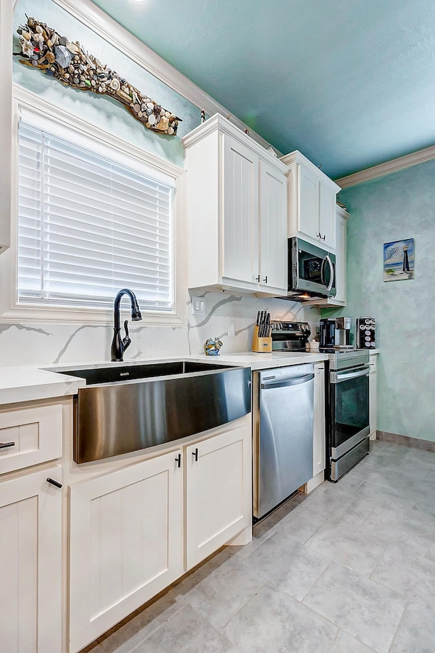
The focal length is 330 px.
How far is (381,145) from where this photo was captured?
3.06 meters

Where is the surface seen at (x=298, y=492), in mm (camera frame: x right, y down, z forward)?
(574, 1176, 2318)

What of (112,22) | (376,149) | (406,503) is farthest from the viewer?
(376,149)

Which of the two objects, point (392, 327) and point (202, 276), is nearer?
point (202, 276)

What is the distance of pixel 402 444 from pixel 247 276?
8.16 ft

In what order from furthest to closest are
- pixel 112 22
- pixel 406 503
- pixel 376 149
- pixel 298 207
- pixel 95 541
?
pixel 376 149, pixel 298 207, pixel 406 503, pixel 112 22, pixel 95 541

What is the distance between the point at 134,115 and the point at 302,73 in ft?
3.83

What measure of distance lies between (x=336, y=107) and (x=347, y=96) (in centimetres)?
12

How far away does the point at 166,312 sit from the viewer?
6.91 feet

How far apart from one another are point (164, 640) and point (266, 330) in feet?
6.42

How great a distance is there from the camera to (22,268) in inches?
59.9

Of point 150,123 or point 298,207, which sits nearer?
point 150,123

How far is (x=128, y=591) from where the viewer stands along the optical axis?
117cm

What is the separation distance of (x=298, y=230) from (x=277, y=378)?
1335 millimetres

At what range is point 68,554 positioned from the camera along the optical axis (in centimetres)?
101

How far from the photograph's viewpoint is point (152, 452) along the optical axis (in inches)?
48.8

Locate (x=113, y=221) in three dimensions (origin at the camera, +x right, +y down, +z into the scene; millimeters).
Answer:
(-597, -607, 1891)

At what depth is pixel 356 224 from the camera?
367 cm

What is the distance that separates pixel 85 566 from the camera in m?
1.04

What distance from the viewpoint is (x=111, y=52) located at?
1853 millimetres

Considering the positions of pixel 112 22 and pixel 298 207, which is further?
pixel 298 207

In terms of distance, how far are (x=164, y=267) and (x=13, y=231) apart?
35.1 inches

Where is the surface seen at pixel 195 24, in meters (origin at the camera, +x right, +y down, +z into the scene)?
(-0.12, -1.69, 1.84)
